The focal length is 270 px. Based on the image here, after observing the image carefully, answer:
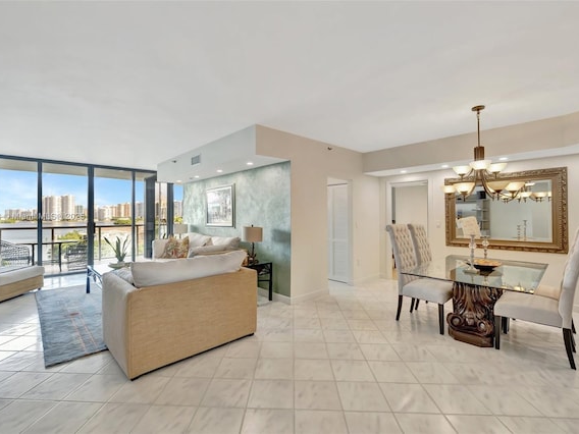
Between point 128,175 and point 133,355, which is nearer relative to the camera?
point 133,355

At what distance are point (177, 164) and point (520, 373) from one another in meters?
5.76

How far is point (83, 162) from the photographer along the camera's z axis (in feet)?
19.0

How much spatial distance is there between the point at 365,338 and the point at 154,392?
2.03 metres

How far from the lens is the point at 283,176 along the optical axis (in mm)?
4093

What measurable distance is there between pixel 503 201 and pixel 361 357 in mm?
3590

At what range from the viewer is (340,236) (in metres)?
5.32

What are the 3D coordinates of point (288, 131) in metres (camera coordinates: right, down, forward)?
(-0.02, -1.22, 3.92)

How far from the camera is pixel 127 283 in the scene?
7.55 feet

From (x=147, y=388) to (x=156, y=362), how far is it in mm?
224

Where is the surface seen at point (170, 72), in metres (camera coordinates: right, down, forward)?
(-1.01, -1.22, 2.27)

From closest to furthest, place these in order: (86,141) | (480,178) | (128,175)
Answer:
(480,178), (86,141), (128,175)

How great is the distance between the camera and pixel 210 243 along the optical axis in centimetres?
493

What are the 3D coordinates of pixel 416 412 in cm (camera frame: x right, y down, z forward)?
(83, 129, 183)

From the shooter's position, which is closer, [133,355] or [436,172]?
[133,355]

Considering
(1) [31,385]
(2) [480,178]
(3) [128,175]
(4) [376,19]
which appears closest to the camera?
(4) [376,19]

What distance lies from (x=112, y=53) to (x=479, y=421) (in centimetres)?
355

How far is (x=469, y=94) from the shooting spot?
9.08 feet

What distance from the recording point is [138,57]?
6.70ft

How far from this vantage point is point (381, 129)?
3.88 m

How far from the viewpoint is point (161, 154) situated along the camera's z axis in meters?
5.22

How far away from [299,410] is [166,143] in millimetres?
4216

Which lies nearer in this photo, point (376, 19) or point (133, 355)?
point (376, 19)
